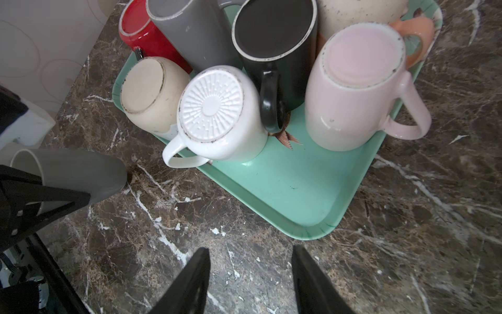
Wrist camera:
**Question:** If the camera's view of one object were obstructed by the other after lining them up, which would be getting obstructed, the red mug at (140, 33) or the black mug at (274, 26)?
**Answer:** the red mug

**Question:** If you extend the line from the red mug at (140, 33) through the black mug at (274, 26) beyond the black mug at (274, 26), does it keep heading left or right horizontally?
**Answer:** right

**Question:** Suppose the black mug at (274, 26) and the red mug at (140, 33) were shifted, keeping their distances from the camera, so it looked straight through both. Which would be in front, the black mug at (274, 26) or the red mug at (140, 33)?
**Answer:** the black mug

**Question:** If the red mug at (140, 33) were packed so it is in the same image column as the handle at (405, 132), would that mean pushing it left?
**Answer:** no

